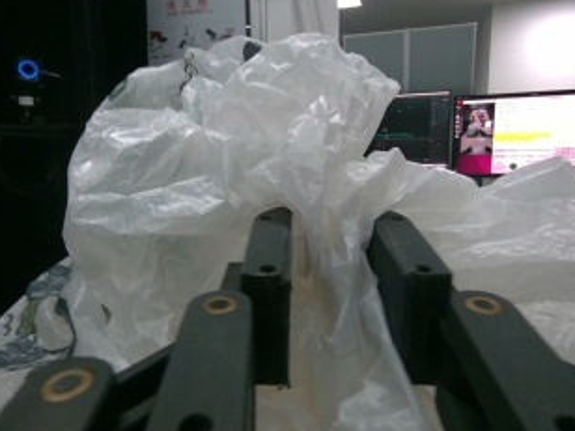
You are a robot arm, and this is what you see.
Q1. what is distance of the spot at pixel 49,97 to the camera
Answer in feet. Digits only.
A1. 4.5

Q2. What is the Euclidean distance between the spot at pixel 555,53 and the spot at pixel 49,97 (feet)? Digits only.
A2. 13.6

Q3. From this vantage point, how far off is the spot at pixel 112,10 (feet)? Digits only.
A3. 4.6

Q4. Find the depth of the spot at pixel 495,49. Answer in feet. Digits only.
A4. 12.6

Q5. Estimate the real-world distance between the spot at pixel 73,17 and the spot at pixel 480,116. Answer in feet. Digits only.
A5. 5.2

Q6. Under 8 feet from the camera, the spot at pixel 480,116? (Y/N)
A6. Y

Q7. Would you say the spot at pixel 73,17 sits under 7 feet away from the camera? (Y/N)
A7. Y

Q8. Find the depth of the spot at pixel 497,79. Answer in feet. Digits only.
A8. 12.7

